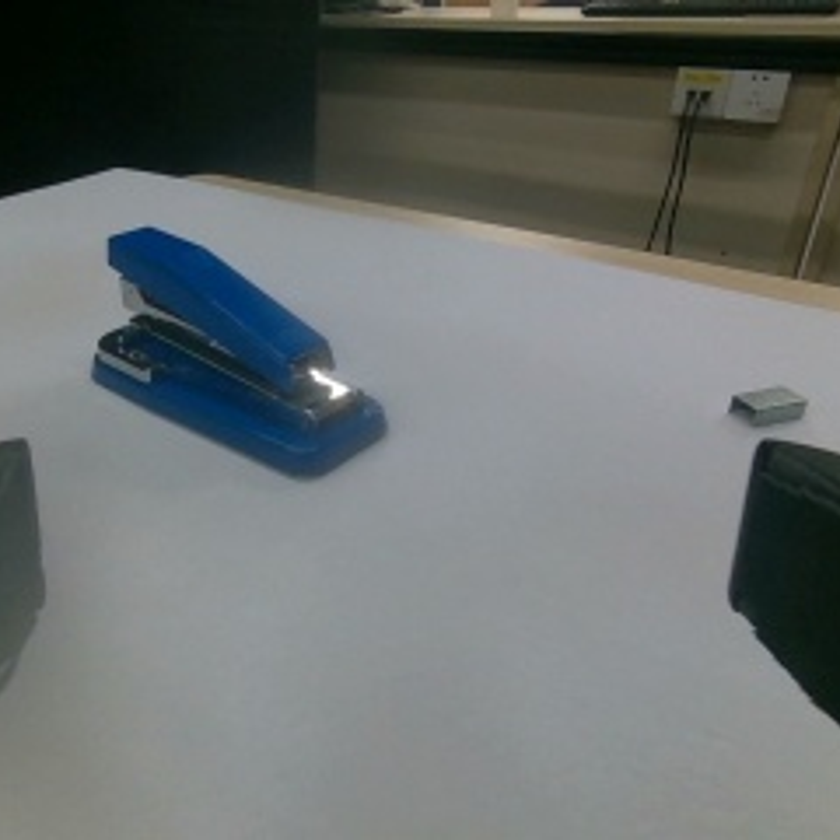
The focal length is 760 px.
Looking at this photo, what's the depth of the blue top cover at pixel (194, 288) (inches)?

about 11.4 in

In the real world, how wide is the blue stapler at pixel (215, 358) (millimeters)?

about 57 mm

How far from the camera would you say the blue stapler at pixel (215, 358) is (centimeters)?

about 29.7 cm

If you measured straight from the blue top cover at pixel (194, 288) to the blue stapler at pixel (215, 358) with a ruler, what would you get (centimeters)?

about 2.8 cm

